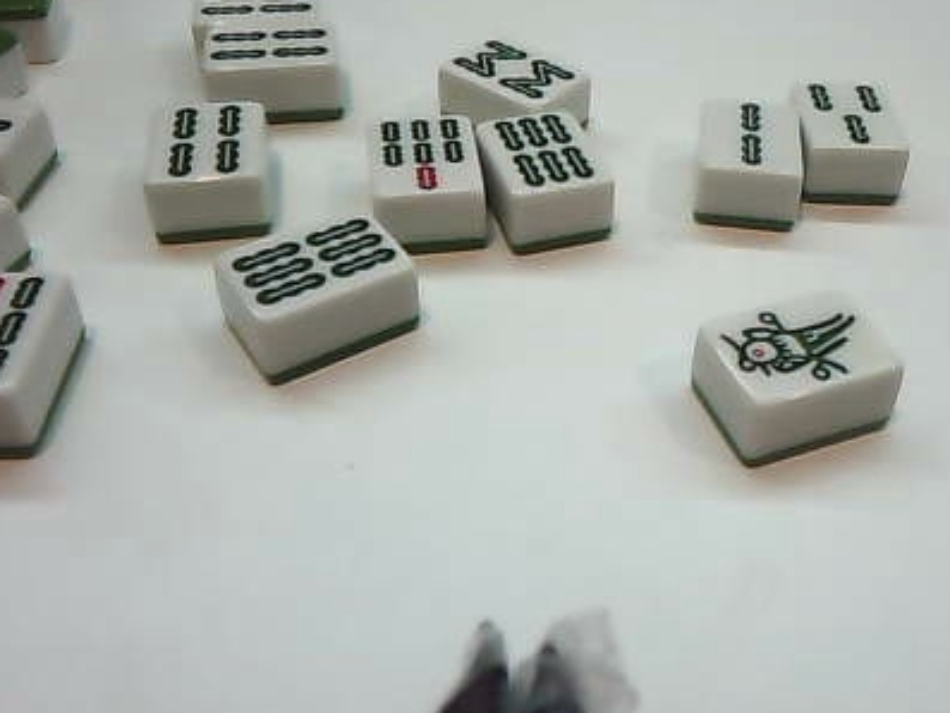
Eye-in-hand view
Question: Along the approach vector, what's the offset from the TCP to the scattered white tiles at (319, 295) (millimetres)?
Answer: For the fingertips to be even with the scattered white tiles at (319, 295), the arm must advance 169 mm.

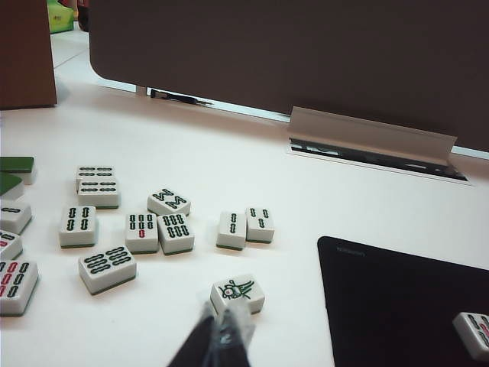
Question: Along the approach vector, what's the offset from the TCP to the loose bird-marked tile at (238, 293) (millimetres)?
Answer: For the fingertips to be even with the loose bird-marked tile at (238, 293), the arm must advance 172 mm.

